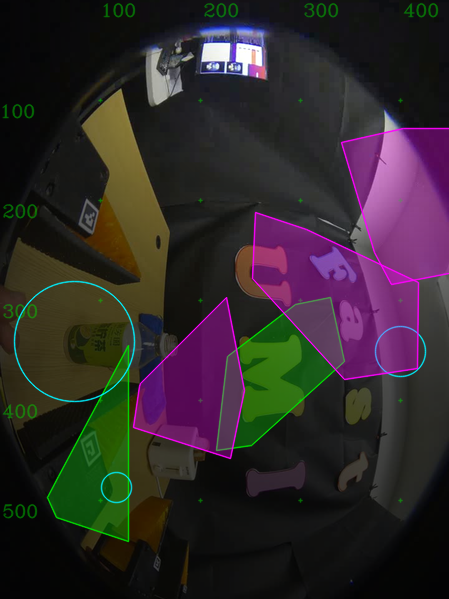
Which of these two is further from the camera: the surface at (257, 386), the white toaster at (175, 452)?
the surface at (257, 386)
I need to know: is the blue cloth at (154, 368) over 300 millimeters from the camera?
yes
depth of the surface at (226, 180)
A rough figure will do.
about 844 millimeters
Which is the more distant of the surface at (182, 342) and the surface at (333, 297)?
the surface at (333, 297)
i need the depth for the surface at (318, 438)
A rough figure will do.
about 646 millimeters
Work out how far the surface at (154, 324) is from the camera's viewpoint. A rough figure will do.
about 617 millimeters
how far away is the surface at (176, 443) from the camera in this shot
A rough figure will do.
about 466 millimeters
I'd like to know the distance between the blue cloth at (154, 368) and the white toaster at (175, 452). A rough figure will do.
about 269 millimeters
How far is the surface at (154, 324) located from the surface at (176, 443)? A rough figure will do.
about 395 millimeters
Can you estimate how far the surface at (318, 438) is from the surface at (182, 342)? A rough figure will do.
about 819 millimeters
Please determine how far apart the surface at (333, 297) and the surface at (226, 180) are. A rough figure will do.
about 842 millimeters
